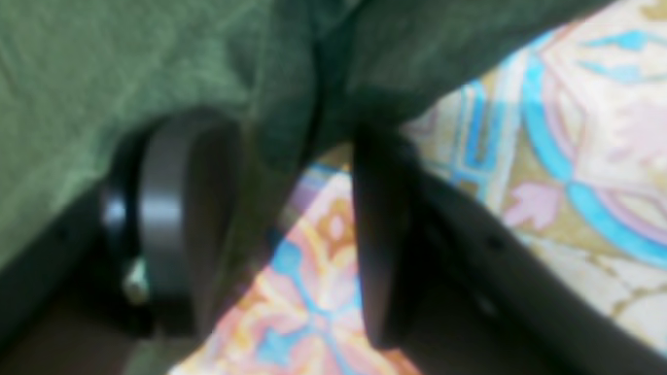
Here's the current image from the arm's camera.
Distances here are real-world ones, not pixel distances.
**Work out how far the spot at pixel 285,138 is from the spot at pixel 287,240.**
1.8 inches

**How far does the spot at pixel 285,78 lie from the point of view of this shot?**
5.3 inches

**The spot at pixel 285,78 and the spot at pixel 261,267: distance?**
2.8 inches

